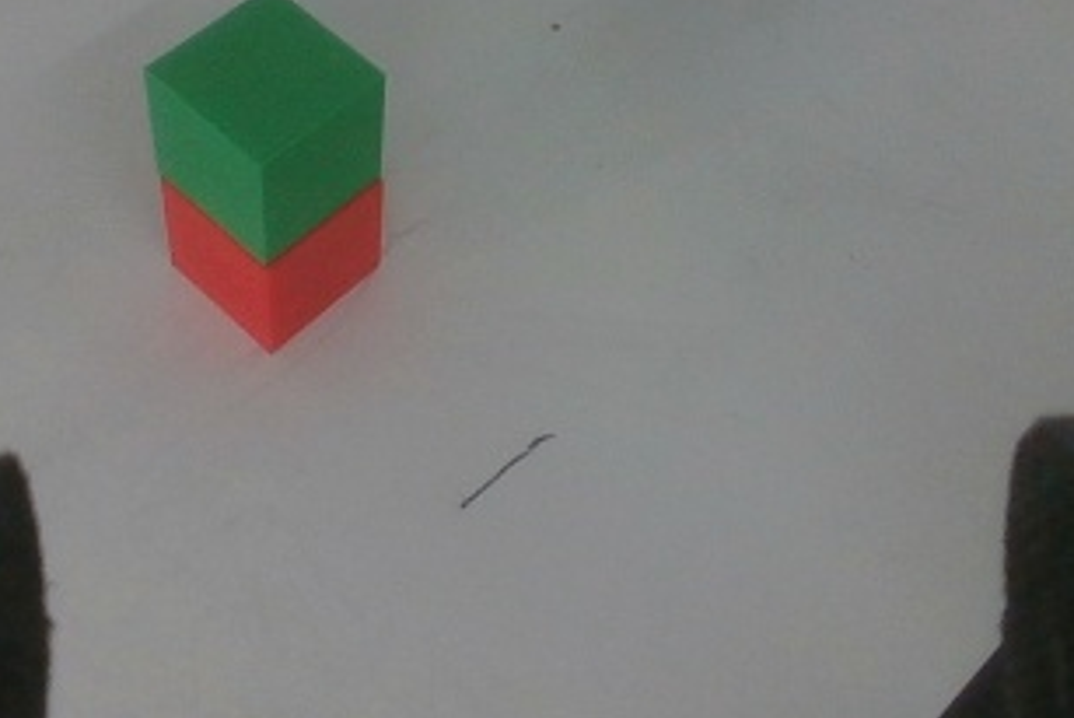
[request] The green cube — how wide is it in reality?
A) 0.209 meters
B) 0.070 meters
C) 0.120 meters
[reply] B) 0.070 meters
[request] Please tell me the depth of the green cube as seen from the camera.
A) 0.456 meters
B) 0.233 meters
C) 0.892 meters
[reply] A) 0.456 meters
